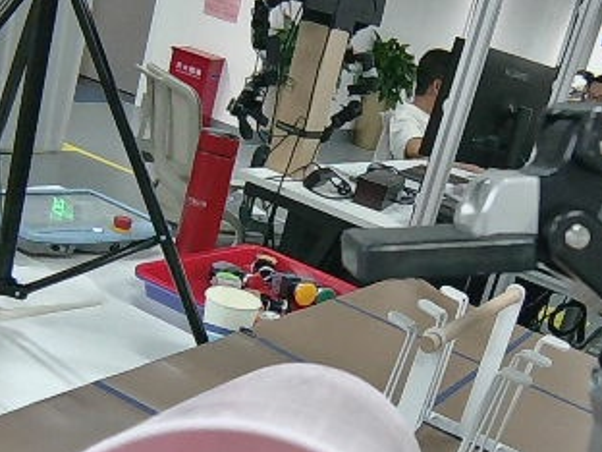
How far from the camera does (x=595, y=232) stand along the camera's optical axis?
180 millimetres

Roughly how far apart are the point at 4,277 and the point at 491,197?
1.007 meters

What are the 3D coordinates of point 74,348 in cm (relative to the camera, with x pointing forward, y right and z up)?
(109.1, -26.8, -14.7)

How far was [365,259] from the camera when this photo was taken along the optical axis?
174mm

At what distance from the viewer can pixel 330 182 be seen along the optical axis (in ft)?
7.778

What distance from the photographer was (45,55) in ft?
3.448

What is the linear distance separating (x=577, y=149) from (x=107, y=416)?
27.16 inches

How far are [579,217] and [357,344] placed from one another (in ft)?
3.145

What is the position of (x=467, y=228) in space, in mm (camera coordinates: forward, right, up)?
(183, 34, -1)

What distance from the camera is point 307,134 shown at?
2297 millimetres

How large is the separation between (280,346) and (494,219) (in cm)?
88.7

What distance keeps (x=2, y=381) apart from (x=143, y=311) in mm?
295

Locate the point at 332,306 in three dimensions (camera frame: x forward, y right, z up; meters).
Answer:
(1.236, 0.044, -0.111)

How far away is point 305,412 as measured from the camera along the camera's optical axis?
0.159m

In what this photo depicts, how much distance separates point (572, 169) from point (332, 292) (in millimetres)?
1235

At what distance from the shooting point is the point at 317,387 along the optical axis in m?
0.188

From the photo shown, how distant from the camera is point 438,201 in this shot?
55.30 inches

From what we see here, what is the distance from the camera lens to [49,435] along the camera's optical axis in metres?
0.751
